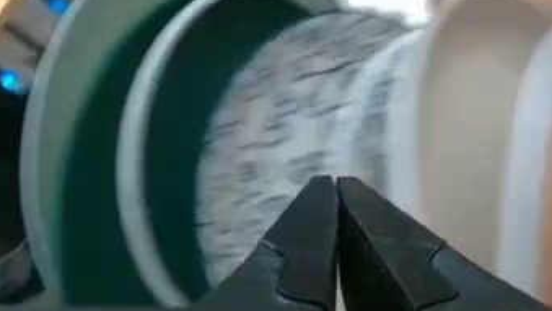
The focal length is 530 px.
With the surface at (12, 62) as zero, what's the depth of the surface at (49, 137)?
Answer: approximately -270.0 cm
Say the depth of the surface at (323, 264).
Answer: approximately 6.9 cm
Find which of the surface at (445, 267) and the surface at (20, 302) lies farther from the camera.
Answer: the surface at (20, 302)
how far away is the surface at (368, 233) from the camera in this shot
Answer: approximately 7.9 cm
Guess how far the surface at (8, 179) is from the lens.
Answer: approximately 221.3 cm
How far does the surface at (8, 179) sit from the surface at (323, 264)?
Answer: approximately 241.5 cm
